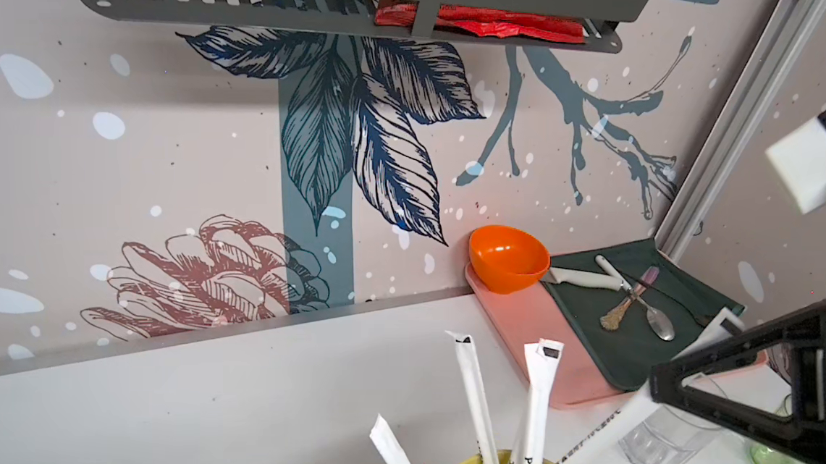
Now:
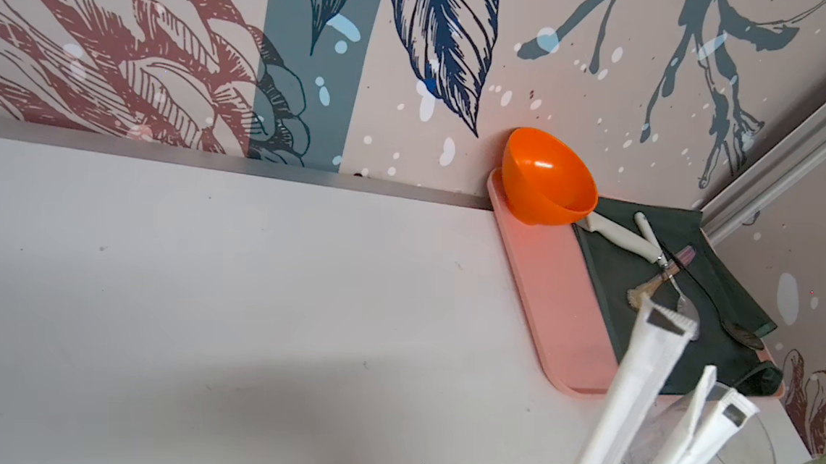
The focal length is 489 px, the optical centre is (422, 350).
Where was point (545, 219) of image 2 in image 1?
[514, 286]
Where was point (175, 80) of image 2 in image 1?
[236, 281]
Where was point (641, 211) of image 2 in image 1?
[599, 254]
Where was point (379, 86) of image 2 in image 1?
[367, 238]
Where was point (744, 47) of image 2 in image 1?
[626, 117]
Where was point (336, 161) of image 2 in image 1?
[351, 296]
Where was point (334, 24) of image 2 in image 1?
[327, 213]
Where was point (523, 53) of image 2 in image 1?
[460, 182]
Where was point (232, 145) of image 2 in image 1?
[278, 309]
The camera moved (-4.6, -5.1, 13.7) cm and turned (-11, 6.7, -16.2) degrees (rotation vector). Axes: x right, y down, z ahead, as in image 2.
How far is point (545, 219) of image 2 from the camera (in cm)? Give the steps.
Match in image 1: (514, 286)
Lens distortion: small, but non-square pixels can throw off triangulation
Estimated depth ~ 51.5 cm
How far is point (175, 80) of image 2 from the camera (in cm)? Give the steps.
Match in image 1: (236, 281)
Lens distortion: small, but non-square pixels can throw off triangulation
Estimated depth ~ 38.4 cm
